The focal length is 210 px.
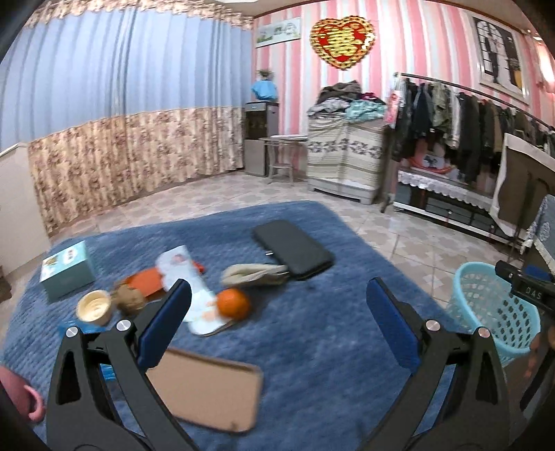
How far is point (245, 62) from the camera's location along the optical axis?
97.52 inches

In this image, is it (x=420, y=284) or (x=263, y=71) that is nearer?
(x=420, y=284)

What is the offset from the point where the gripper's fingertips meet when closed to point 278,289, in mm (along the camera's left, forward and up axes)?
(-2, 149, -57)

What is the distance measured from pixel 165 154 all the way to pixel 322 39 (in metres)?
2.40

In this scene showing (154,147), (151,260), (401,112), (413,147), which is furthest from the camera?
(154,147)

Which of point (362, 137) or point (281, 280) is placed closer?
point (281, 280)

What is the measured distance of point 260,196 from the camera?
2138 mm

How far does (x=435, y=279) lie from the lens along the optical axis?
3.149 ft

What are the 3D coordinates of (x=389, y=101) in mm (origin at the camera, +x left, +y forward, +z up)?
(-975, 1473, 1042)

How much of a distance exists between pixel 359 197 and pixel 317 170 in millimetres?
516

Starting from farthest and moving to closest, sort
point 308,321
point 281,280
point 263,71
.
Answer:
point 263,71 → point 281,280 → point 308,321

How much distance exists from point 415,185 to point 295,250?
6.101 feet

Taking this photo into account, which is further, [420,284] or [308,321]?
[420,284]

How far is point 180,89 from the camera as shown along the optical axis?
1969 millimetres

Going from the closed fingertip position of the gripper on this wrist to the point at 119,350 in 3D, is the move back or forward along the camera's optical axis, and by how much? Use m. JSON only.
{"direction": "back", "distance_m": 0.085}

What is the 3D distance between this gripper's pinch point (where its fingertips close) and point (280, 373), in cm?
12.2

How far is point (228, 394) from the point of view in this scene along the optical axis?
14.6 cm

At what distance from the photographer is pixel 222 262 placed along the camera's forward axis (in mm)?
334

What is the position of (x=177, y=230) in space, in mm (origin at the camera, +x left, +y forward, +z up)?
(200, 395, -20)

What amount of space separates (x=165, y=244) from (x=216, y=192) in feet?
6.43

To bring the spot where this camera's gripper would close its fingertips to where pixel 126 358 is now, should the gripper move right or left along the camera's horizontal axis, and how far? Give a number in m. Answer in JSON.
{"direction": "left", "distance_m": 0.047}

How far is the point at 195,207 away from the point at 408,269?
68.58 inches

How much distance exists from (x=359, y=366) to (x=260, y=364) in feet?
0.33

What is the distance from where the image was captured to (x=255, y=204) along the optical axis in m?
1.93

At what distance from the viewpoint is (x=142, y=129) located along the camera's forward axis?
1.82m

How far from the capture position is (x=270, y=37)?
7.389ft

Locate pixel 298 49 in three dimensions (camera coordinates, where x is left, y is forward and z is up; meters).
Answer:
(-0.274, 2.141, 2.242)
